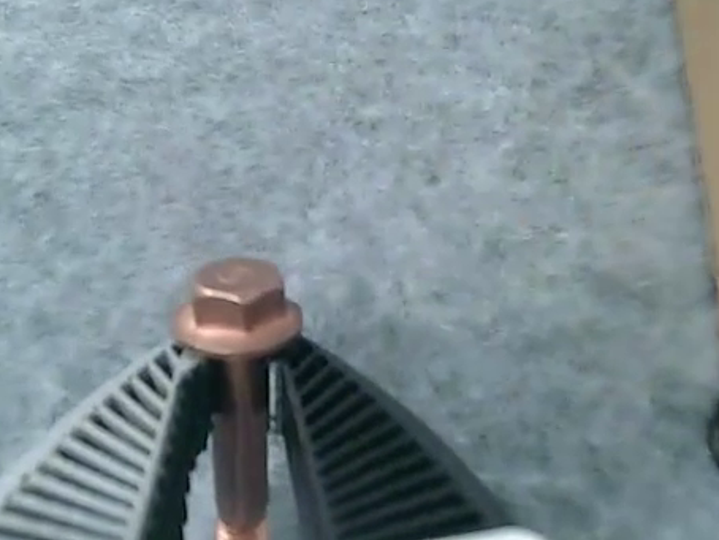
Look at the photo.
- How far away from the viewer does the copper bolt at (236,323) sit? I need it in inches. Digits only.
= 4.6
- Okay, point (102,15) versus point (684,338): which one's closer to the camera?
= point (684,338)
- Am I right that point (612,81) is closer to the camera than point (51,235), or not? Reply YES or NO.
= NO.
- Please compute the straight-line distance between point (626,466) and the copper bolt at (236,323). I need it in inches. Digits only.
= 3.9
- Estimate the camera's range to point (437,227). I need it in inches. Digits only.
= 7.3
